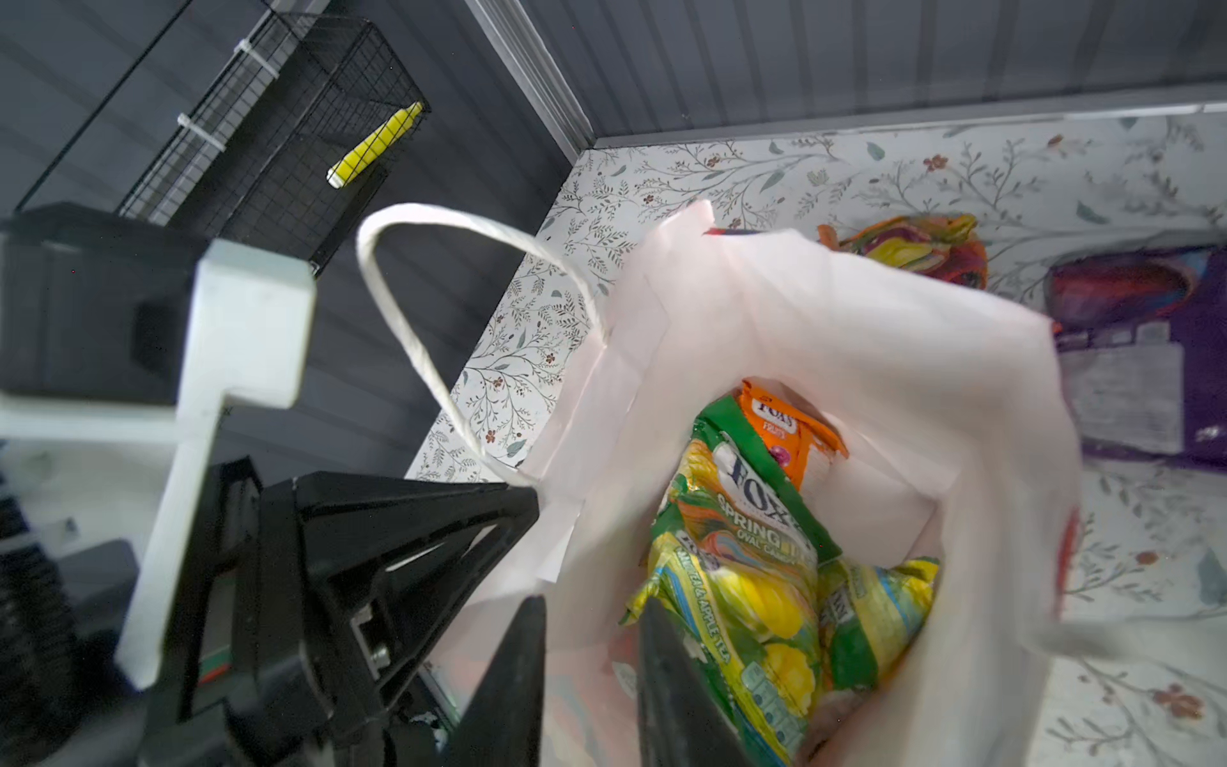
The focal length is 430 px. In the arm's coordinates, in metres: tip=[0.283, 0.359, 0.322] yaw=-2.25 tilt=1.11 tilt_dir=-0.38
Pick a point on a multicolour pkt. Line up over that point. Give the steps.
Multicolour pkt: at (916, 246)
Spot straight below the gripper: (754, 638)
Offset right in the picture ≈ 0.161 m
Offset up in the picture ≈ 0.256 m
Picture right, in the arm's axes = (cos(yaw), sin(yaw)) = (cos(-2.25), sin(-2.25)) = (-0.628, -0.778)
Picture up, in the arm's axes = (-sin(yaw), cos(yaw)) = (0.778, -0.628)
Move = offset right · picture right + offset up · picture up = 0.161 · (-0.628, -0.778) + 0.256 · (0.778, -0.628) = (0.098, -0.286) m
Goal = tip + move = (0.283, 0.359) + (0.098, -0.286) = (0.381, 0.073) m
Length of the move = √(0.098² + (-0.286)²) = 0.302 m
Lined up to begin with (within 0.02 m)? 0.302 ≥ 0.02, so no
